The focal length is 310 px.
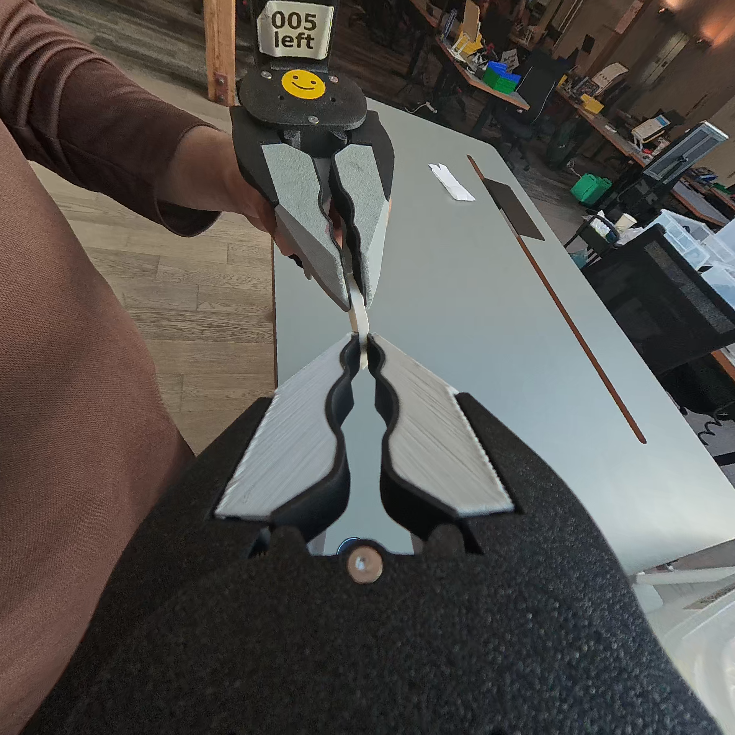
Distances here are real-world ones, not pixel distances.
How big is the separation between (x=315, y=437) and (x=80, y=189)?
2240 mm

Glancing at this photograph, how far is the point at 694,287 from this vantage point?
3.035 ft

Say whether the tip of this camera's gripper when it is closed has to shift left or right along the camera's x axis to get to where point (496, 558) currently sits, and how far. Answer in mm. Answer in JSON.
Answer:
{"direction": "right", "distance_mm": 24}

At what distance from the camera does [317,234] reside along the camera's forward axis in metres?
0.156

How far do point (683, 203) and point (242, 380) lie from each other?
470.1cm

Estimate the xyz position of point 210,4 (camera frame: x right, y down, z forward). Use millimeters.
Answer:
(-998, -2304, 1958)

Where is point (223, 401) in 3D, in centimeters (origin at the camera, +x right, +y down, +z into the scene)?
(-58.8, 13.8, 125.9)

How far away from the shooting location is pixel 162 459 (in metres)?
0.292

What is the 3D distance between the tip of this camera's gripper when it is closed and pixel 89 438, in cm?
19.0

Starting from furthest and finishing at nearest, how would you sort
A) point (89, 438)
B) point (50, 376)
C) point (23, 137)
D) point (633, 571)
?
point (633, 571) → point (23, 137) → point (89, 438) → point (50, 376)

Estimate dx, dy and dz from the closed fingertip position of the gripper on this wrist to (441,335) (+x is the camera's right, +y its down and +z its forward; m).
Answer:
(0.116, -0.037, 0.333)

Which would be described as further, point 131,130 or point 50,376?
point 131,130

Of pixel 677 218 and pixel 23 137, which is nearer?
pixel 23 137

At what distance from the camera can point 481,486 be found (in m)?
0.069

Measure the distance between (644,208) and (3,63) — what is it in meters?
4.838

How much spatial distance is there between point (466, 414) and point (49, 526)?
0.822 feet

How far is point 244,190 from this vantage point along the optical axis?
24.2 cm

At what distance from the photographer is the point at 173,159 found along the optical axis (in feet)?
0.828

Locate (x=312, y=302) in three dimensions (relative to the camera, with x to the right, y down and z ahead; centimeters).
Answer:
(-7.6, -9.0, 43.1)

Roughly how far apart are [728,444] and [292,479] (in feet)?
9.118

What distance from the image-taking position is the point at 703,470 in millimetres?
533

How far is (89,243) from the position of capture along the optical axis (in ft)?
4.633

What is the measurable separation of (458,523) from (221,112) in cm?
321.4

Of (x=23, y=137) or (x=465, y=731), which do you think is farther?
(x=23, y=137)

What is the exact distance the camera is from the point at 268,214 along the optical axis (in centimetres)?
23.2

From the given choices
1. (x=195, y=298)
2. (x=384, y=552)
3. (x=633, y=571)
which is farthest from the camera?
(x=195, y=298)

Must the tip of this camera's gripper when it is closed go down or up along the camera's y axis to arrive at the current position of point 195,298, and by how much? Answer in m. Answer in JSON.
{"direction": "up", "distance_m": 0.310}
